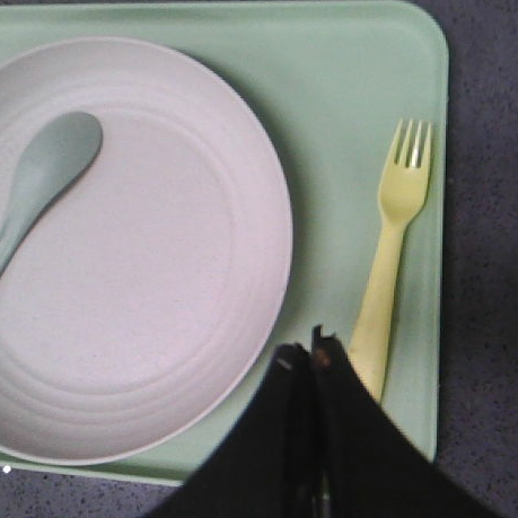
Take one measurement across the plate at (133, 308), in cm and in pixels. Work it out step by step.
Actual size ~ 21.7 cm
Edges: (116, 37), (116, 458)
Size in the image = 458 - 37 = 421 px
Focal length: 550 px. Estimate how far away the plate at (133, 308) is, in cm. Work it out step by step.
Distance = focal length * actual size / size in the image = 550 * 21.7 / 421 = 28.3 cm
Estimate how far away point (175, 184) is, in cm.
31.6
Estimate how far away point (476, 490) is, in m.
0.274
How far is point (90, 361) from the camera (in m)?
0.307
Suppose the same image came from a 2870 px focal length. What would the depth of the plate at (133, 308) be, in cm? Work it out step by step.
Distance = focal length * actual size / size in the image = 2870 * 21.7 / 421 = 147.9 cm
